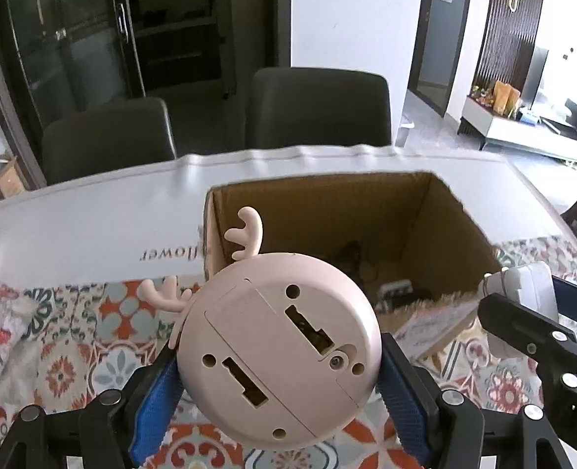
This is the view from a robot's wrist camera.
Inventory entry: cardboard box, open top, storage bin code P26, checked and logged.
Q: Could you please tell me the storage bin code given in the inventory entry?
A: Bin code P26
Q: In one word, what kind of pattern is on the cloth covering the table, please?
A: Floral
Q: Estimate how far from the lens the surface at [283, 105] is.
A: The depth is 71.4cm.
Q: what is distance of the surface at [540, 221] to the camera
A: Its depth is about 49.3cm.
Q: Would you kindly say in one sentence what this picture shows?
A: It shows a gripper's view of a dining table with an open cardboard box and a pink slotted piece in front of it.
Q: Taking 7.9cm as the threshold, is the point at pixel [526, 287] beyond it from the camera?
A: Yes.
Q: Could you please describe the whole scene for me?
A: A table with a patterned covering holds an open cardboard box with some dark items inside, and a rounded pink piece with antler-like prongs, slots and holes is in front of it. Black and blue gripper parts show along the lower and right edges, with one at the right next to a white object. Dark chairs stand behind the table, with a glass-fronted cabinet and a doorway in the background.
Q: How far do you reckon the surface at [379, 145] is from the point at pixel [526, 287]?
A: 72.0cm or so.
